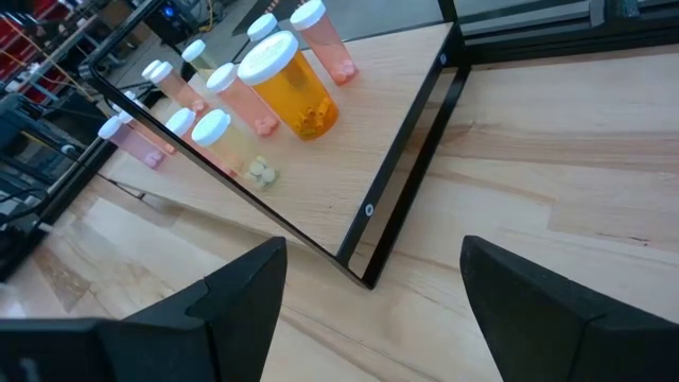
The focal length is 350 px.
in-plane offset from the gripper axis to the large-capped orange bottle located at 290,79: Left: 0.038m, then up: 0.045m.
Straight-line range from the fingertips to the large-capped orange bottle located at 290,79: 0.132m.
